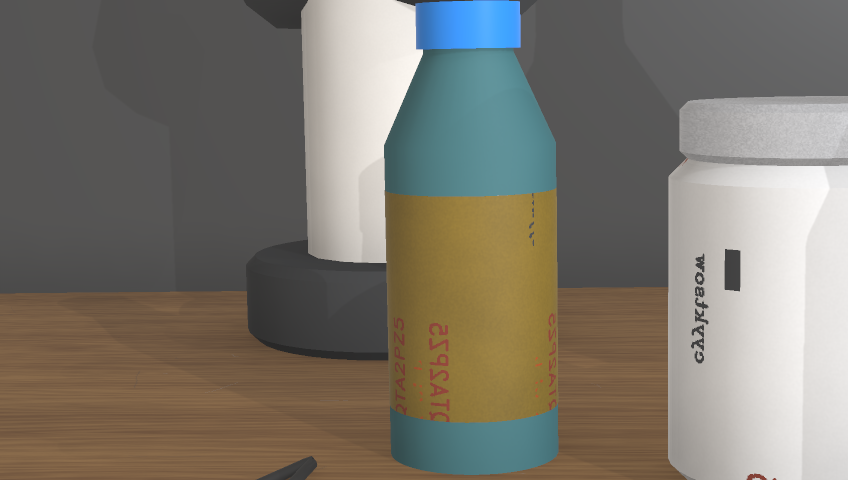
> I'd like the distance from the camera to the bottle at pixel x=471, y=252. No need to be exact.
40 centimetres.
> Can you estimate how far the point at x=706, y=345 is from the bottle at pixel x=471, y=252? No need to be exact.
7 centimetres.
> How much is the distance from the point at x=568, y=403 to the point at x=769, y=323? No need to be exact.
14 centimetres.
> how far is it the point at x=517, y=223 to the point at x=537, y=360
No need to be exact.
4 centimetres.
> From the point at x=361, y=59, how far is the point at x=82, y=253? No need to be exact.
24 centimetres.
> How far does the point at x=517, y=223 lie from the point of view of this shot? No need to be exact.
40 centimetres.
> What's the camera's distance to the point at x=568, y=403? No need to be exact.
48 centimetres.
